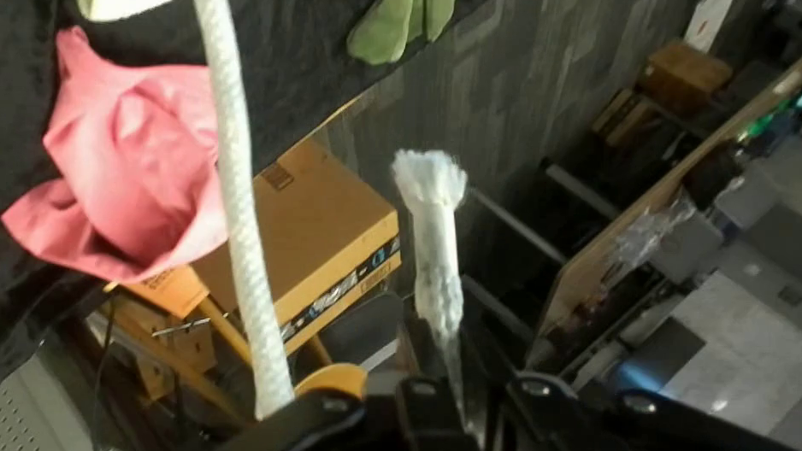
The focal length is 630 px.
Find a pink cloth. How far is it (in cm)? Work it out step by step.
Pixel: (132, 135)
Edges: (99, 276), (163, 66)
Span in the image = √((163 − 99)² + (276 − 66)²) = 220 px
Real span ≈ 17.1 cm
Depth = focal length × real span / span in the image = 630 × 17.1 / 220 = 49.0 cm
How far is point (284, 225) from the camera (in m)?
1.089
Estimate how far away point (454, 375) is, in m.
0.156
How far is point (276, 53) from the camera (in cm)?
56.0
